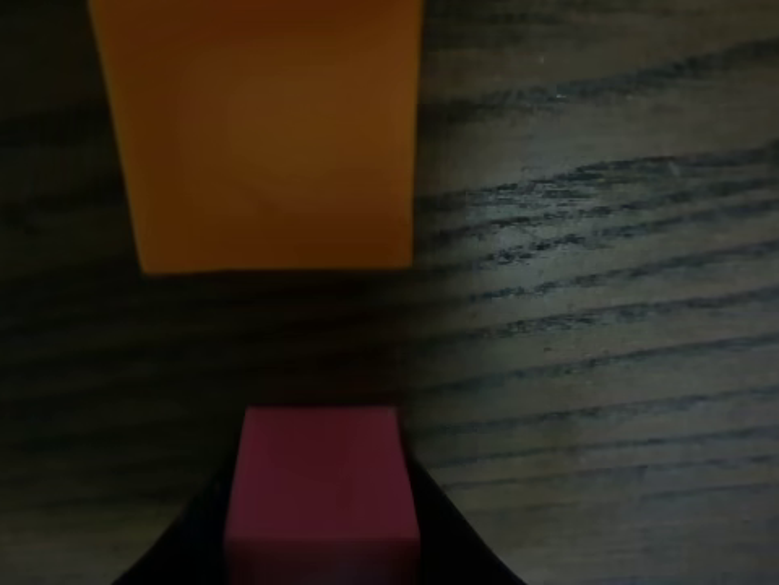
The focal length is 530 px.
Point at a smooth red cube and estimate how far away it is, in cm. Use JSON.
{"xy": [323, 528], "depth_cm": 7.0}
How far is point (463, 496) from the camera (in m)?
0.100
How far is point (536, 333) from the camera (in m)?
0.083
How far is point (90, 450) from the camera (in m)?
0.094
